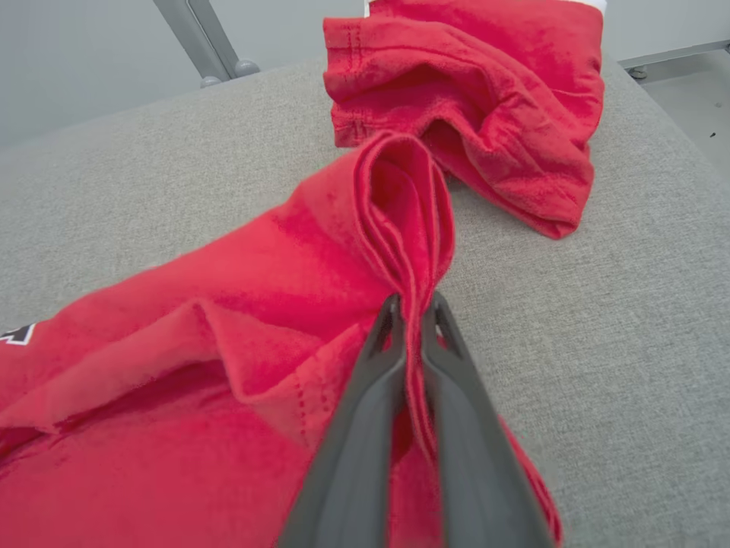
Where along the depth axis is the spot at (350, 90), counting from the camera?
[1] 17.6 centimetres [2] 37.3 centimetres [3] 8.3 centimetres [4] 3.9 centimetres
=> 1
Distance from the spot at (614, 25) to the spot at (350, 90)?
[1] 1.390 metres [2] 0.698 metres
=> 2
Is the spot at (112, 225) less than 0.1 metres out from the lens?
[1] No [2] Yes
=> 1
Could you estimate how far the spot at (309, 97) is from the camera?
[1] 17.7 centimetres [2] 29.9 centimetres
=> 2
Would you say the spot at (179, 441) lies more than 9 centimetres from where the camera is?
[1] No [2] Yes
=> 2
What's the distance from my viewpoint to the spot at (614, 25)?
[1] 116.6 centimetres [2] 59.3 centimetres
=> 2
